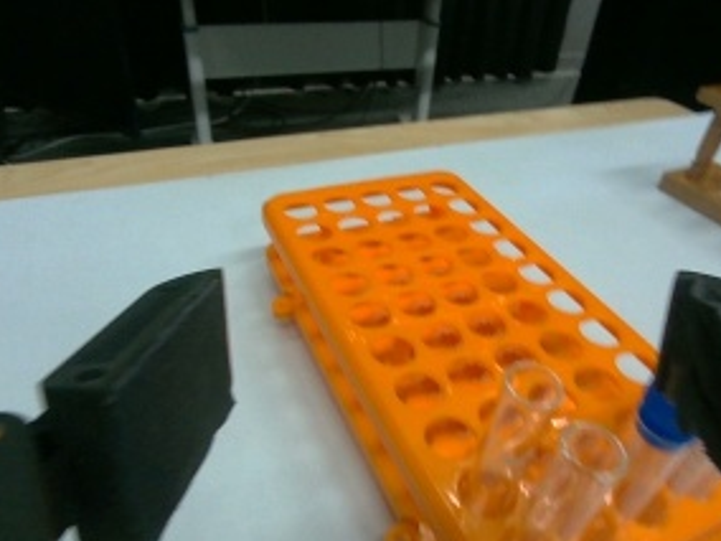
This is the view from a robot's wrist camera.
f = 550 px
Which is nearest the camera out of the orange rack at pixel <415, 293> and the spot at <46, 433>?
spot at <46, 433>

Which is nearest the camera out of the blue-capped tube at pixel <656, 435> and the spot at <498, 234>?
blue-capped tube at pixel <656, 435>

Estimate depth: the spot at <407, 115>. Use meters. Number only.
2.13

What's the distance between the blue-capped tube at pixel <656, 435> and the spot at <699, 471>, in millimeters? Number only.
53

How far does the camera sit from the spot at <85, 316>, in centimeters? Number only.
29

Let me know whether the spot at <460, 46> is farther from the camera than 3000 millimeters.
No

